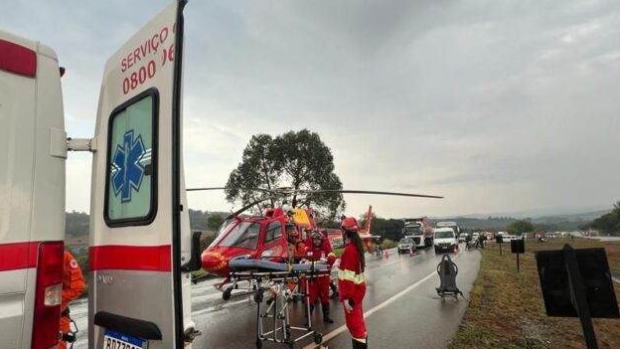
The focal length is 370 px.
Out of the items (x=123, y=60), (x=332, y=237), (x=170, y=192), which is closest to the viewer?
(x=170, y=192)

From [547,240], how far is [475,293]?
7631 centimetres

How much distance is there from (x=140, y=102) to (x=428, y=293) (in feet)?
33.0

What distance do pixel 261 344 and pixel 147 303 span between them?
147 inches

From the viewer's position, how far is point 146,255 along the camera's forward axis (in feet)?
7.09

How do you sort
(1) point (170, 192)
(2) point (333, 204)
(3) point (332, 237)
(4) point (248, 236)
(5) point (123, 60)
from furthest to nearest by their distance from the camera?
(2) point (333, 204)
(3) point (332, 237)
(4) point (248, 236)
(5) point (123, 60)
(1) point (170, 192)

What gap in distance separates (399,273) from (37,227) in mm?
15462

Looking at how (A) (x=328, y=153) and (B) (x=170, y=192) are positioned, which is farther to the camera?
(A) (x=328, y=153)

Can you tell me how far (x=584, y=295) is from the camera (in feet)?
10.4

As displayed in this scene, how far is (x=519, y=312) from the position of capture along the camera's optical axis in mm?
8392

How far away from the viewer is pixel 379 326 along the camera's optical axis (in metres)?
6.87

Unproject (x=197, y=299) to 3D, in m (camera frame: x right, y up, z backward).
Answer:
(-2.90, -3.21, -9.13)

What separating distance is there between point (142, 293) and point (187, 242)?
42 centimetres

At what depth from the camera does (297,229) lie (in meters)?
10.9

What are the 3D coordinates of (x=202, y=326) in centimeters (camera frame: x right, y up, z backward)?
(-200, -281, -657)

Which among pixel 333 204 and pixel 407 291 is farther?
pixel 333 204

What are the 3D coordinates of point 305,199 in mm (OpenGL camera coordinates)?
(-568, -2851, -41074)

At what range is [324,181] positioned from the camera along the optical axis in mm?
42543

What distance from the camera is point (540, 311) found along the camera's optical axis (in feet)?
28.6

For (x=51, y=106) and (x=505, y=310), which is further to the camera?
(x=505, y=310)

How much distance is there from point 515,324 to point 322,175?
3572cm

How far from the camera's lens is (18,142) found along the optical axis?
190 cm

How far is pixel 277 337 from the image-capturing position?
6078mm
